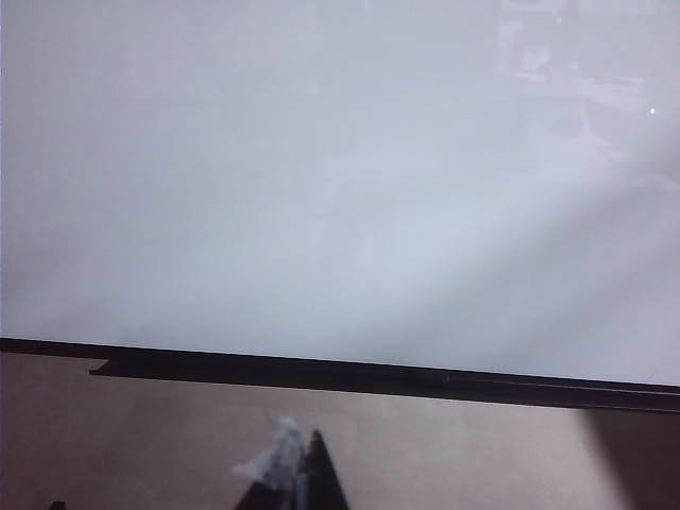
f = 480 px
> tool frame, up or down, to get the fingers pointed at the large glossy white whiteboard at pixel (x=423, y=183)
down
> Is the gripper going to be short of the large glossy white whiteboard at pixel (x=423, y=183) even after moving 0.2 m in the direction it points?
yep
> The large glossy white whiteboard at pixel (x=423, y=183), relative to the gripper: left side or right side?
right
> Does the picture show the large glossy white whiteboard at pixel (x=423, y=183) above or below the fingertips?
above
